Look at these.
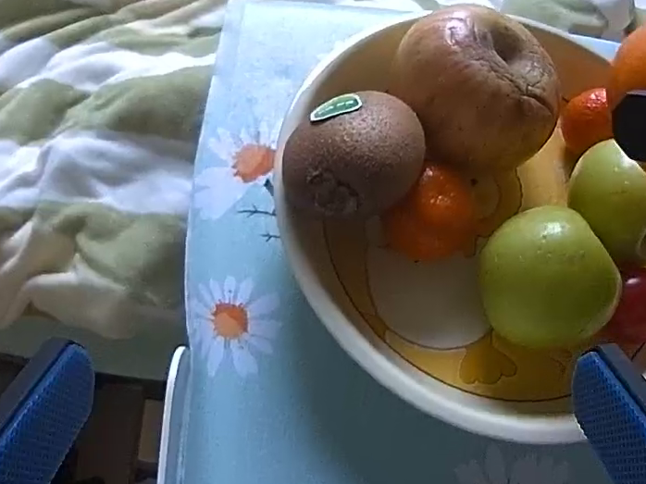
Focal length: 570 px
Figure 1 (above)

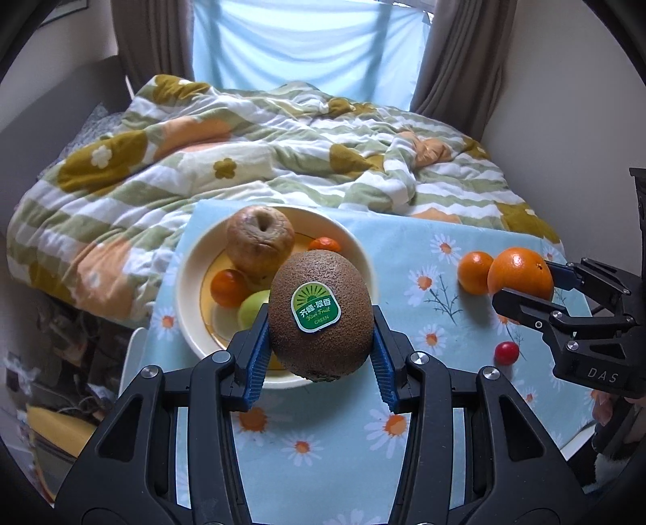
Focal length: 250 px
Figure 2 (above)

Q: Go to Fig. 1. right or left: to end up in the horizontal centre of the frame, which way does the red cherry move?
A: left
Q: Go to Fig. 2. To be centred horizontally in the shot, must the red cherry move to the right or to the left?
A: left
